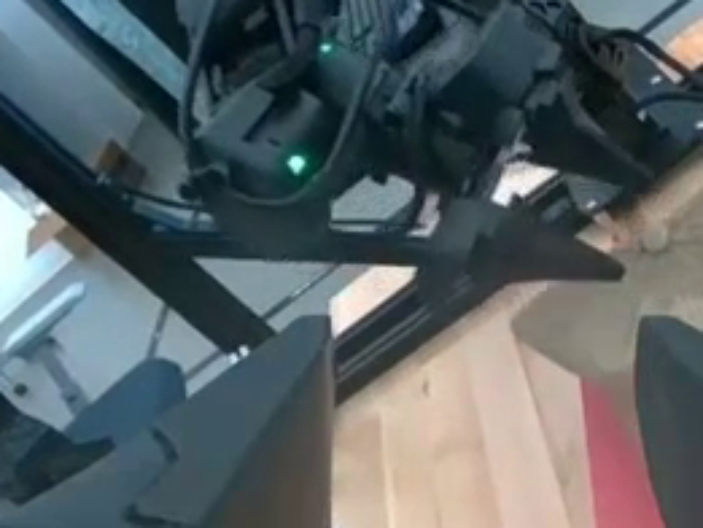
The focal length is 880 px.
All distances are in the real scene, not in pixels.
> Distance from pixel <130, 36> to pixel <437, 335>?
approx. 504.4 cm
> I need the depth offset of pixel <437, 335> relative to pixel <416, 176>, please.
approx. 32.2 cm
> distance pixel <488, 321> and pixel <208, 483>
approx. 68.5 cm
> Checking: how far is pixel <575, 313> from pixel <685, 176>?
approx. 29.5 cm
